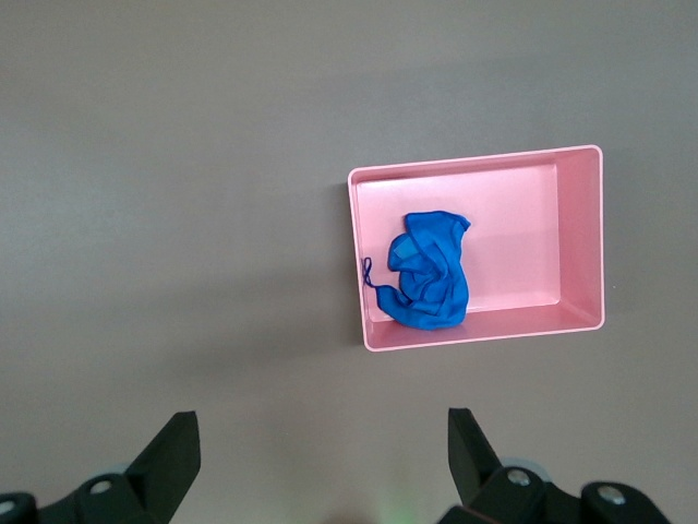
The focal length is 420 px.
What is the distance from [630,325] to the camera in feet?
2.175

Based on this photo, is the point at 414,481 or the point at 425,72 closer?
the point at 425,72

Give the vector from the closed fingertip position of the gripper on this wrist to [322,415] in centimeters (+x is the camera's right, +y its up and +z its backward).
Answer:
(-3.7, -18.9, -52.7)

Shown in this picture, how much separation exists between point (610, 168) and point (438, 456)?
0.528 m

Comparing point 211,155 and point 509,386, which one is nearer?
point 211,155

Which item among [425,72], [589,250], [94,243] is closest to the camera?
[589,250]

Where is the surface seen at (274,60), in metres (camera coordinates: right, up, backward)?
(-0.112, 0.293, -0.606)

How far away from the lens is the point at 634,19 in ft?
1.946

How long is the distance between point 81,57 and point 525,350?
80.4 cm

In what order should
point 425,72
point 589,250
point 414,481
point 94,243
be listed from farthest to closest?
point 414,481 → point 94,243 → point 425,72 → point 589,250

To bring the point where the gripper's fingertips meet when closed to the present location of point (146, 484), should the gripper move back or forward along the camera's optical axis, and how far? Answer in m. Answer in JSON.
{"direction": "back", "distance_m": 0.049}

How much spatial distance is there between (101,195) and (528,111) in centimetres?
65.0

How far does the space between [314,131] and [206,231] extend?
22.3 cm

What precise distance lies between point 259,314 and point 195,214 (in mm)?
182

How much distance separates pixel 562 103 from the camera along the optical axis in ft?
2.007

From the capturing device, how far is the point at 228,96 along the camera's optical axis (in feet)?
2.015

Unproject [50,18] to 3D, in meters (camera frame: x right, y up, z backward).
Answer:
(-0.431, 0.352, -0.600)

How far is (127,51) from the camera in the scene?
60.6cm

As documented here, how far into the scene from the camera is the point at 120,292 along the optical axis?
66.1cm

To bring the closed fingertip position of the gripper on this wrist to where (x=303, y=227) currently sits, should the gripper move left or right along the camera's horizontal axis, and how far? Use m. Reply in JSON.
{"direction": "left", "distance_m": 0.062}

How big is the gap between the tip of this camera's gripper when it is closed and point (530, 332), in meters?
0.482

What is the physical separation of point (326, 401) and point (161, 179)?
1.414ft

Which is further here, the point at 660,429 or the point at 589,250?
the point at 660,429

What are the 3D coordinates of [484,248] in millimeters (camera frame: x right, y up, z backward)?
(204, 24, -647)

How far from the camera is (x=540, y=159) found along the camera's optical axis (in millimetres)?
606

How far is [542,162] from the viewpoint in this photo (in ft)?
2.017

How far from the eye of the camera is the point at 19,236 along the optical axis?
64.8cm
